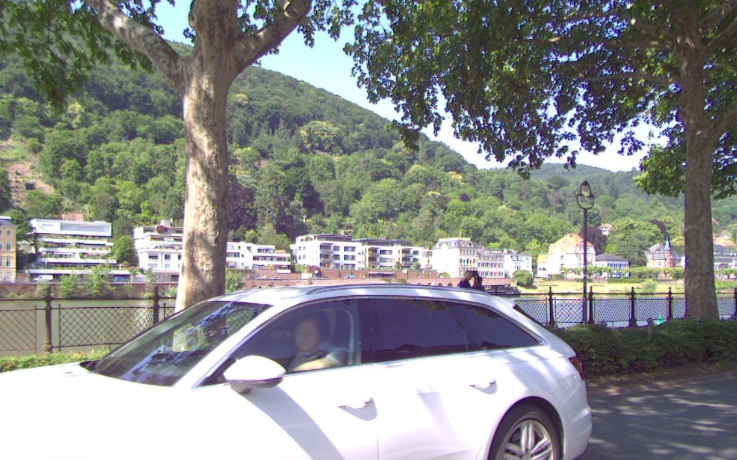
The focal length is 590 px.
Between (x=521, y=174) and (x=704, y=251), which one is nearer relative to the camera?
(x=704, y=251)

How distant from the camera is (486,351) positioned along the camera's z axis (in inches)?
154

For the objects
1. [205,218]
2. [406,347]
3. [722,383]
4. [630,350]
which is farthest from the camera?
[630,350]

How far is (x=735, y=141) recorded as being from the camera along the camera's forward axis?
1139 inches

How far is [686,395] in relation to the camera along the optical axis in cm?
845

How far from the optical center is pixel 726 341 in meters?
12.1

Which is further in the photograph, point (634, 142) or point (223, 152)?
point (634, 142)

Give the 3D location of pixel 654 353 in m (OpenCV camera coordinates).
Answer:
(4.81, 2.04, 10.70)

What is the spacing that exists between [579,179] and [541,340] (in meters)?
12.6

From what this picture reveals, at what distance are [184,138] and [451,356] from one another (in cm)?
559

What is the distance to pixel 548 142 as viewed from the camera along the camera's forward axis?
2357cm

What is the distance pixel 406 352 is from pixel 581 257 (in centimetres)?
1312

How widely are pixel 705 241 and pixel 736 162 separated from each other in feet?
44.5

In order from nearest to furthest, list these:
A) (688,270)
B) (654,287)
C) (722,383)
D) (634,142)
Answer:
1. (722,383)
2. (688,270)
3. (654,287)
4. (634,142)

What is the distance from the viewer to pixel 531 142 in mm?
21215

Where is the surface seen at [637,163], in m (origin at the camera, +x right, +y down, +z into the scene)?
(12.41, -2.94, 29.82)

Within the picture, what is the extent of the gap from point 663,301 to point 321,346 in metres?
21.9

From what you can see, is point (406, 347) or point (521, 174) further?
point (521, 174)

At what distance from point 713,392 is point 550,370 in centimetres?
585

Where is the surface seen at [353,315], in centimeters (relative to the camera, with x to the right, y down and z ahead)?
(-10, 48, 346)

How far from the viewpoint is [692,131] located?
658 inches

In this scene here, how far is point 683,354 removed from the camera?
11.4m

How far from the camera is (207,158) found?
7981 mm
